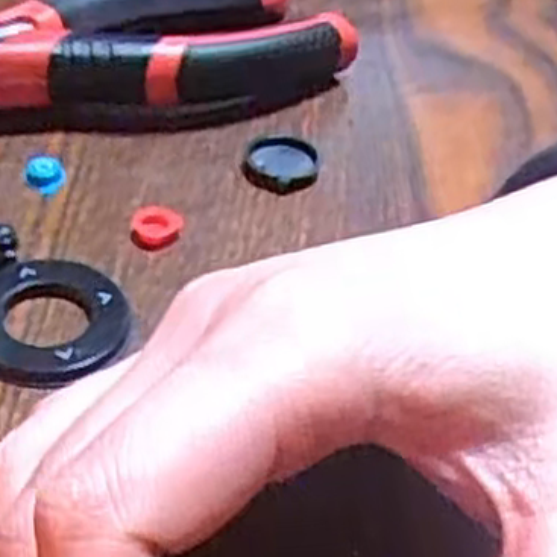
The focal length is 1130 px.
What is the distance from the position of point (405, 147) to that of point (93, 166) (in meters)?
0.079

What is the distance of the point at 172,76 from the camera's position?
0.923 ft

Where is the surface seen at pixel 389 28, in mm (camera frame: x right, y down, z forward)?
(32, -72, 338)

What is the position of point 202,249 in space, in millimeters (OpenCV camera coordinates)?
(-17, -6, 255)

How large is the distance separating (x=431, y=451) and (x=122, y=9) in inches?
7.28

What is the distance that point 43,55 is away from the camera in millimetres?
274

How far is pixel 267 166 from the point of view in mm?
277

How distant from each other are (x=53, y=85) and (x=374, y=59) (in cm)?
9.2

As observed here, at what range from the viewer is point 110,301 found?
23.5cm

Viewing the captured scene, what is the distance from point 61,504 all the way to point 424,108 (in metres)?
0.196

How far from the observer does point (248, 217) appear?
263 millimetres

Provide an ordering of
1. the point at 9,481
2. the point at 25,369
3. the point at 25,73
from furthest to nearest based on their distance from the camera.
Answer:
the point at 25,73, the point at 25,369, the point at 9,481

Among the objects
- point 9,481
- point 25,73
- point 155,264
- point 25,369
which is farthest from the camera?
point 25,73

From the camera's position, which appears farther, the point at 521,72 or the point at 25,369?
the point at 521,72

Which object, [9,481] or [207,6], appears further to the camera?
[207,6]

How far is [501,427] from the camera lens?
15.7 centimetres

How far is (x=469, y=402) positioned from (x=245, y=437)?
0.109 ft

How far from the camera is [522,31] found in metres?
0.345

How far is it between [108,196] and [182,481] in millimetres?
138

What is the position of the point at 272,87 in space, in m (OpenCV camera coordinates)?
(-0.002, -0.048, 0.294)

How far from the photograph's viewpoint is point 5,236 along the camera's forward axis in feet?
0.792

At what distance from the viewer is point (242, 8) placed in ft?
1.047

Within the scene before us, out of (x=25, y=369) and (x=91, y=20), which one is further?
(x=91, y=20)
